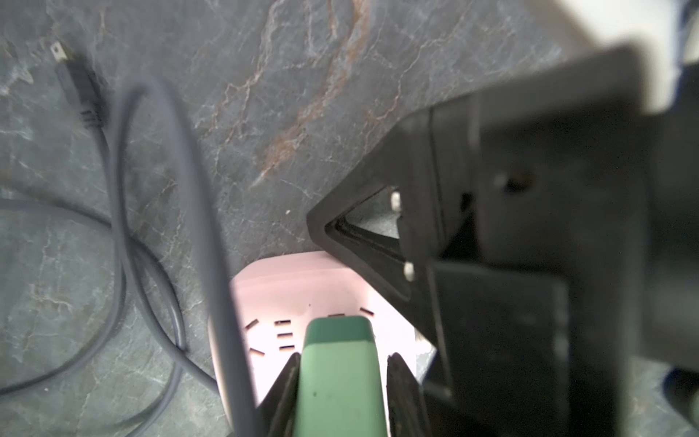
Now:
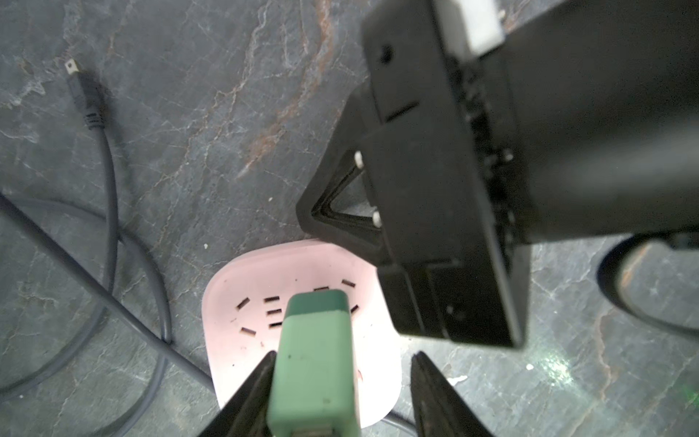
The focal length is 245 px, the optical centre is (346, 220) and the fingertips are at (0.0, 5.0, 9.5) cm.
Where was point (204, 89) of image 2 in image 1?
[212, 80]
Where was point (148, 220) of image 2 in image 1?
[157, 229]
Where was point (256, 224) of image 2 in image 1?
[272, 238]
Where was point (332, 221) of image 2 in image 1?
[349, 242]
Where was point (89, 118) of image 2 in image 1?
[84, 116]
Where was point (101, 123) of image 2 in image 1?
[98, 122]
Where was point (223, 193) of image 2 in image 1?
[236, 203]
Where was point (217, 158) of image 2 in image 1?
[229, 163]
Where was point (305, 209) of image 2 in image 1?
[320, 226]
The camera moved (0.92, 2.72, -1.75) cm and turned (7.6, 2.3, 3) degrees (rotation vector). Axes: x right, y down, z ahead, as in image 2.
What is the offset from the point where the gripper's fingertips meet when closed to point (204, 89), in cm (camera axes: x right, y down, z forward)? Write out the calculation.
Match in image 1: (212, 80)
Lens distortion: small
With the camera's turn undone = (212, 80) rotated by (-7.6, -2.3, -3) degrees = (202, 125)
Parallax in y = 125 − 89 = 36 px
Pixels from centre = 125 − 220 = -95 px
Depth = (focal length × move down − pixels from centre × move ahead) ÷ parallax = (245 × 2.72 − (-95) × (-1.75)) ÷ 36 = (666.4 − 166.25) ÷ 36 = 500.15 ÷ 36 = 13.9 cm
Right of the camera ≈ -8.1 cm
Down from the camera ≈ -7.0 cm
From the fingertips = (right, down, depth) − fingertips = (-8.1, -7.0, 13.9) − (0.0, 5.0, 9.5) = (-8.1, -12.0, 4.4) cm
Would the fingertips close on that exact spot? no
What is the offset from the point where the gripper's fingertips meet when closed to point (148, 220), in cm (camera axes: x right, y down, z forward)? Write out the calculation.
Match in image 1: (157, 229)
Lens distortion: small
With the camera's turn undone = (157, 229) rotated by (-7.6, -2.3, -3) degrees = (139, 273)
Parallax in y = 273 − 220 = 53 px
Pixels from centre = 273 − 220 = 53 px
Depth = (focal length × move down − pixels from centre × move ahead) ÷ parallax = (245 × 2.72 − 53 × (-1.75)) ÷ 53 = (666.4 − (-92.75)) ÷ 53 = 759.15 ÷ 53 = 14.3 cm
Right of the camera = (x − centre x) × depth ÷ focal length = (148 − 346) × 14.3 ÷ 245 = -11.6 cm
Down from the camera = (y − centre y) × depth ÷ focal length = (220 − 220) × 14.3 ÷ 245 = 0.0 cm
From the fingertips = (right, down, depth) − fingertips = (-11.6, 0.0, 14.3) − (0.0, 5.0, 9.5) = (-11.6, -5.0, 4.8) cm
Would the fingertips close on that exact spot? no
